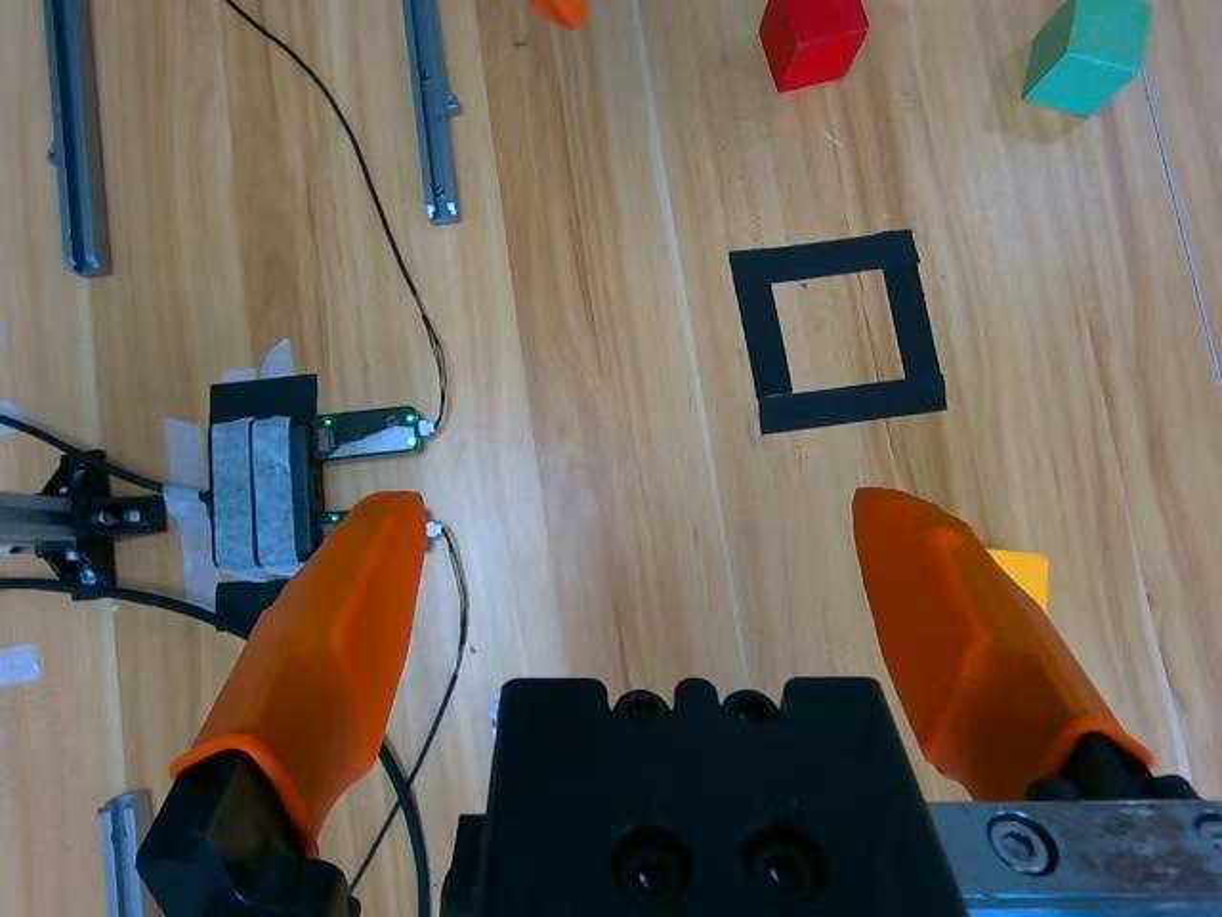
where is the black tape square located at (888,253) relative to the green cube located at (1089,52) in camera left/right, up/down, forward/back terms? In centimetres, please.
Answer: 9.4 cm left, 9.6 cm down, 2.8 cm forward.
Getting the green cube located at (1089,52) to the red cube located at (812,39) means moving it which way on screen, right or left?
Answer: Left.
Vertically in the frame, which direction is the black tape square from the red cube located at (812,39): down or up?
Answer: Down.
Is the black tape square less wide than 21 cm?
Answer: Yes.
